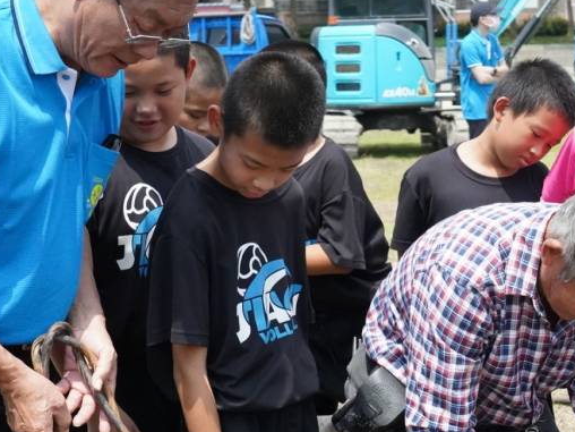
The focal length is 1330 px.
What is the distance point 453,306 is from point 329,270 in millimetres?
1108

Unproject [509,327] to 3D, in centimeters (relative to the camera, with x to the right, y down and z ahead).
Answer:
(46, 23, 274)

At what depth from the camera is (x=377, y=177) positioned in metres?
14.4

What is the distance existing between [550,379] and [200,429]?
0.78 meters

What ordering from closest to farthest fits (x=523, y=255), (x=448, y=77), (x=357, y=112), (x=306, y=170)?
(x=523, y=255), (x=306, y=170), (x=357, y=112), (x=448, y=77)

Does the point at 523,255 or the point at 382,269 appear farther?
the point at 382,269

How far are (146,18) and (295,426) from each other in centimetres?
103

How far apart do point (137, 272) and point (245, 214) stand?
434 mm

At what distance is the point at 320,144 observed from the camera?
389 centimetres

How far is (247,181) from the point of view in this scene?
2942mm

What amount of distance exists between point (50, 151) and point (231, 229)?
48cm

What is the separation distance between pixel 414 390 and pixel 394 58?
13.9 metres

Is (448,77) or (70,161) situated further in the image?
(448,77)

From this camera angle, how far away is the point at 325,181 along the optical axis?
388 cm

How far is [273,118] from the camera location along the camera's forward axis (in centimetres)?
288

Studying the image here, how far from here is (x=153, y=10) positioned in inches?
102

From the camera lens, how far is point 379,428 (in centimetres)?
293

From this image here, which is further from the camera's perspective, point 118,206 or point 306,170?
point 306,170

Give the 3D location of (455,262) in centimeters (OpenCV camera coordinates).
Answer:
(35, 10, 275)

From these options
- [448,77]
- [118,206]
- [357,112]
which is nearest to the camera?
[118,206]

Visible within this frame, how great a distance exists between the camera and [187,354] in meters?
2.86

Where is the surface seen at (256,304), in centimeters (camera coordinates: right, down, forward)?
(-7, 20, 297)

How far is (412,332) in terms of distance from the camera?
2827 millimetres
